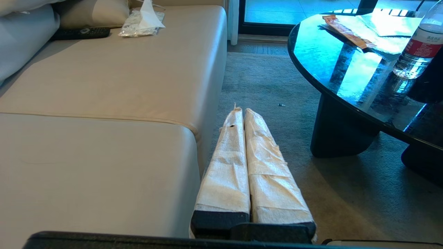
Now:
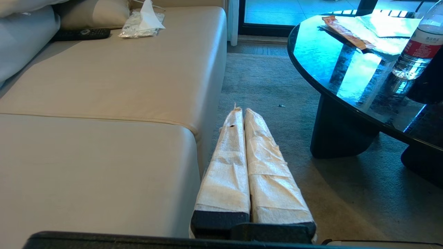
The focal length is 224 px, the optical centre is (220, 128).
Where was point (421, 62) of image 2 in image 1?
[422, 61]
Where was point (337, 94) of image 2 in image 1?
[338, 94]
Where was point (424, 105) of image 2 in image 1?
[424, 104]
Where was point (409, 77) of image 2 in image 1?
[410, 76]
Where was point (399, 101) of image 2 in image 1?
[400, 101]
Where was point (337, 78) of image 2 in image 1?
[337, 77]
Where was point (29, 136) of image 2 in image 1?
[29, 135]
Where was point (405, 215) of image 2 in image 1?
[405, 214]
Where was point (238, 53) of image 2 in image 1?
[238, 52]
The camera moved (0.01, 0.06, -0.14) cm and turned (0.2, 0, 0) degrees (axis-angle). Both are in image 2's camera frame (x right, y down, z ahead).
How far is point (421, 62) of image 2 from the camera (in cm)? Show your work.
In image 1: (422, 61)
Lens distortion: small
Without the rotation = (422, 61) rotated by (-0.2, 0, 0) degrees = (422, 62)
Shift in x = 422 − 421 = 1 px, too small to triangulate
Depth ≈ 55.0 cm
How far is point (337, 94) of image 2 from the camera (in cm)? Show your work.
In image 1: (338, 94)
Lens distortion: small
Without the rotation = (338, 94) rotated by (-0.2, 0, 0) degrees = (338, 95)
Shift in x = 338 − 337 = 1 px, too small to triangulate
Depth ≈ 54.5 cm
